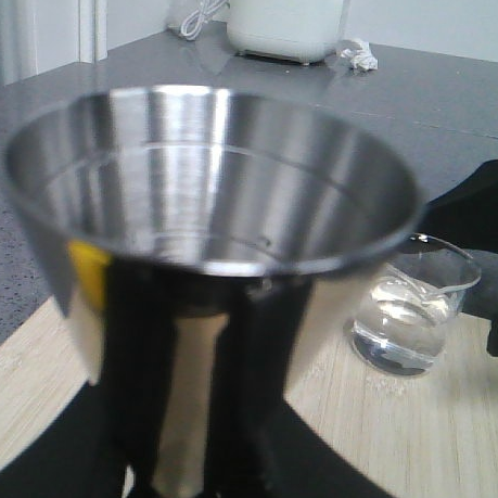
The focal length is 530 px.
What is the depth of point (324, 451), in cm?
7.1
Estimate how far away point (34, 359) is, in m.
0.27
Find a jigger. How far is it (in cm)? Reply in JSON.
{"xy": [211, 228], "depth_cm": 12.1}
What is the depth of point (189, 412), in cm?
6.9
